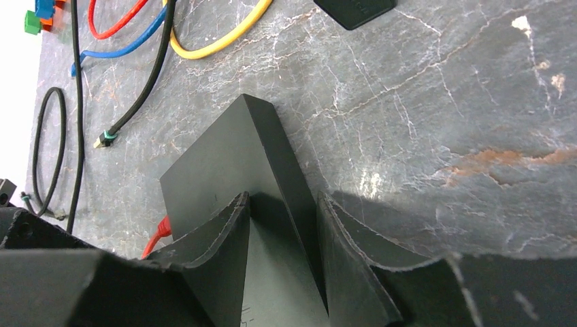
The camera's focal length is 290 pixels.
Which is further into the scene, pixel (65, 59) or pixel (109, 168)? pixel (65, 59)
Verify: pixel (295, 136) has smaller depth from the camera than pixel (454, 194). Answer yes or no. no
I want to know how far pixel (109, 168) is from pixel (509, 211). 0.38 metres
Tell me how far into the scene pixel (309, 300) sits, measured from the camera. 0.13 metres
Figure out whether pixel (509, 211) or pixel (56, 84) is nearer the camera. pixel (509, 211)
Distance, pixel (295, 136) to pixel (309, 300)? 0.09 metres
